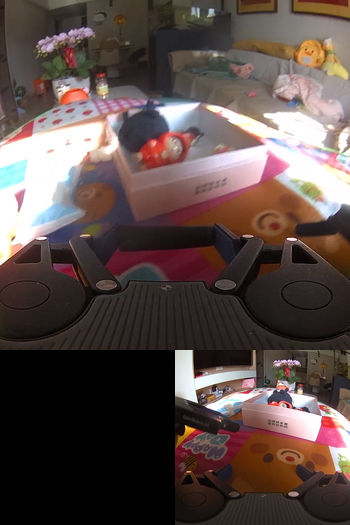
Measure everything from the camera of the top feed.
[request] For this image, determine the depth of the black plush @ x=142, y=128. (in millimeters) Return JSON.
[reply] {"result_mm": 314}
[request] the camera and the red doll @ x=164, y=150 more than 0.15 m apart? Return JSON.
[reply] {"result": true}
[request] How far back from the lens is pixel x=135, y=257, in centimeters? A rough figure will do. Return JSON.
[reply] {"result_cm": 19}
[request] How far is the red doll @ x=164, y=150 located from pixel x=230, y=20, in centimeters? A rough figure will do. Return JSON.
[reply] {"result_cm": 262}
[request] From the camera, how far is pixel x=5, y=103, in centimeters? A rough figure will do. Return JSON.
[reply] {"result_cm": 171}
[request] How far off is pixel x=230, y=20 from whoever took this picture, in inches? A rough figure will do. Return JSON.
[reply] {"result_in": 76}
